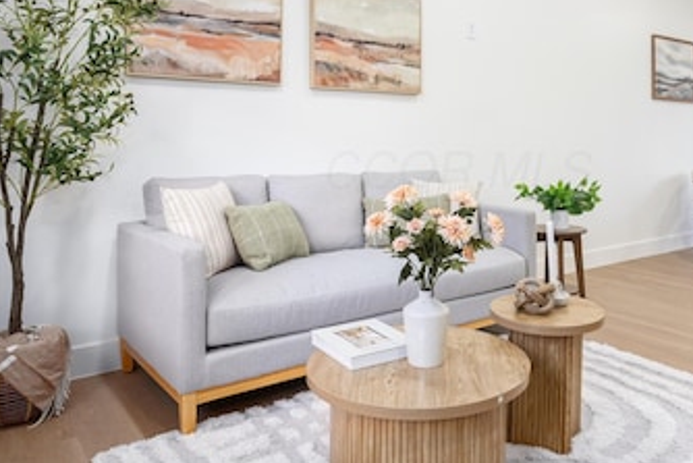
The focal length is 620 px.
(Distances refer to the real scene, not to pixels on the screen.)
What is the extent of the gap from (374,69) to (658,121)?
3041mm

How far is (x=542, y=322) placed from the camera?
6.80ft

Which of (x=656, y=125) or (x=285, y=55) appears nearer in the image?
(x=285, y=55)

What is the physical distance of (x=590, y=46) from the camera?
4.71 metres

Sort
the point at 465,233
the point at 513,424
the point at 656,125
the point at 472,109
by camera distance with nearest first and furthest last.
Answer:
1. the point at 465,233
2. the point at 513,424
3. the point at 472,109
4. the point at 656,125

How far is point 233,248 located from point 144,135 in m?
0.73

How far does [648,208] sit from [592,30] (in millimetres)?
1686

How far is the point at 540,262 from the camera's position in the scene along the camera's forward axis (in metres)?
4.15

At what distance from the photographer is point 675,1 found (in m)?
5.23

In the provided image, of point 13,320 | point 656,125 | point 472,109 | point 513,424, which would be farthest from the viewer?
point 656,125

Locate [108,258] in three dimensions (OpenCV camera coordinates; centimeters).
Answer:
(-106, 11, 315)

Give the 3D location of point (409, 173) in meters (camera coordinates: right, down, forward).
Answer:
(0.39, -0.35, 3.72)

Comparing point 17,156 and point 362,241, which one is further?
point 362,241

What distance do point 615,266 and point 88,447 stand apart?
395 cm

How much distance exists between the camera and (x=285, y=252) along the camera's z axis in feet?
9.82

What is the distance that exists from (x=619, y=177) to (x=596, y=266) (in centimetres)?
80

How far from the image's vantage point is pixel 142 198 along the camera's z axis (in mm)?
3180

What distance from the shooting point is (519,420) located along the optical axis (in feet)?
7.08

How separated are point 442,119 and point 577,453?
2.51 m

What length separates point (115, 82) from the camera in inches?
118

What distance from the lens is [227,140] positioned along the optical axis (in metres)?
3.35

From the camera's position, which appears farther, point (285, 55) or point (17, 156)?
point (285, 55)

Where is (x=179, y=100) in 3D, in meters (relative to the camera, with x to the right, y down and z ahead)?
(-0.80, -0.66, 3.22)
